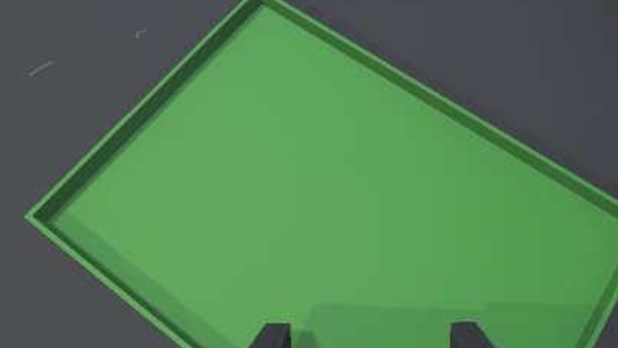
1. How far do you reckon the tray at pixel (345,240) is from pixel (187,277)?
2.6 in.
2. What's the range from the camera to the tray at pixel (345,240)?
6.7 in.
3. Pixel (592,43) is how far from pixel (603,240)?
4.0 in.
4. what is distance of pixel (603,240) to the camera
6.1 in.
